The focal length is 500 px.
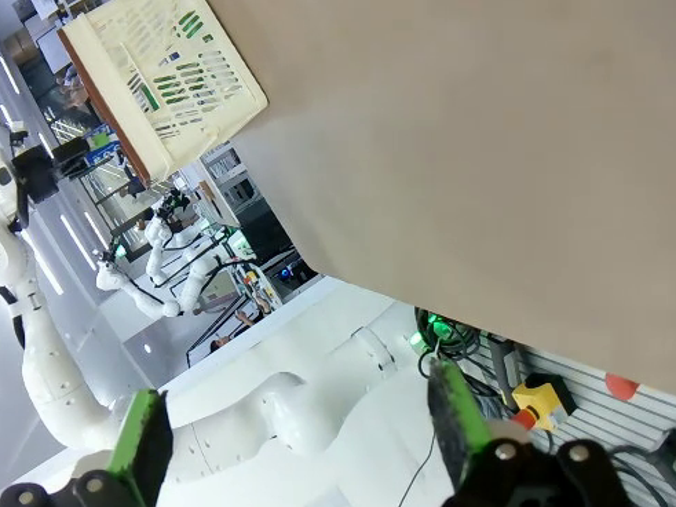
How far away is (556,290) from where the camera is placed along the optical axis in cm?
37.4

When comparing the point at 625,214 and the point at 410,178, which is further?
the point at 410,178

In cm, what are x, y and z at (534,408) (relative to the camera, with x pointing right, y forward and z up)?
(31.8, 72.7, -24.7)

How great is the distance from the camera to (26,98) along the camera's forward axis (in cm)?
568.8

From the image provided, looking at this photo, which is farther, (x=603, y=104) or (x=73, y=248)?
(x=73, y=248)

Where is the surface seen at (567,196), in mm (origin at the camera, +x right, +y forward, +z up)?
(154, 305, 37)

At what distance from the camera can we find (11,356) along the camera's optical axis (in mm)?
3217

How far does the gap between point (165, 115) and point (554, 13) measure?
0.529m

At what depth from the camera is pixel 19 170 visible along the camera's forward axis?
0.715 metres

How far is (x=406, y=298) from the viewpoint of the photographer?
683 mm

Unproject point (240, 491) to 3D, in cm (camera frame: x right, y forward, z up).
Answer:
(-42.0, 199.5, -105.7)

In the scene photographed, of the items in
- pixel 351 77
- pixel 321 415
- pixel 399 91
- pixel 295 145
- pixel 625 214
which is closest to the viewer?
pixel 625 214

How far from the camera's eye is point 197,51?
63.0cm

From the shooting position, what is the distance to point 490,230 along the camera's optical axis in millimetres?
409

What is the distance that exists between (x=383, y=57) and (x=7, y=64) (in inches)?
284.19

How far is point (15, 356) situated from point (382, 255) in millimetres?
3781

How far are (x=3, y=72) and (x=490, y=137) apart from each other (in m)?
7.382

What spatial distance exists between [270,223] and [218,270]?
48.9 centimetres

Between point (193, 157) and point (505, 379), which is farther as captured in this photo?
point (505, 379)

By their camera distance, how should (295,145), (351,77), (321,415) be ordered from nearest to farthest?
(351,77) → (295,145) → (321,415)

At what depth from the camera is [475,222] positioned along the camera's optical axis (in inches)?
16.74

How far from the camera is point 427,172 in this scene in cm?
44.4

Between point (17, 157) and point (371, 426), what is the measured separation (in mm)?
1907
